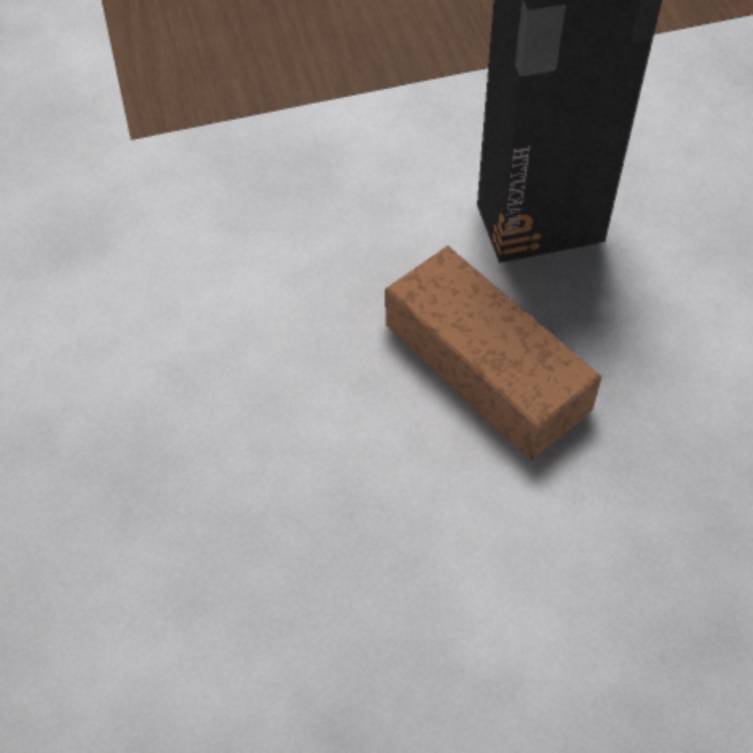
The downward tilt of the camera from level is 57°.
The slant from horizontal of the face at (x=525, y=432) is 90°.
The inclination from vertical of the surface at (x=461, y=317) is 90°.
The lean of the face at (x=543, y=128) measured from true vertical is 0°.
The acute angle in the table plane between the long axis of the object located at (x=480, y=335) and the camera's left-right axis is 49°.
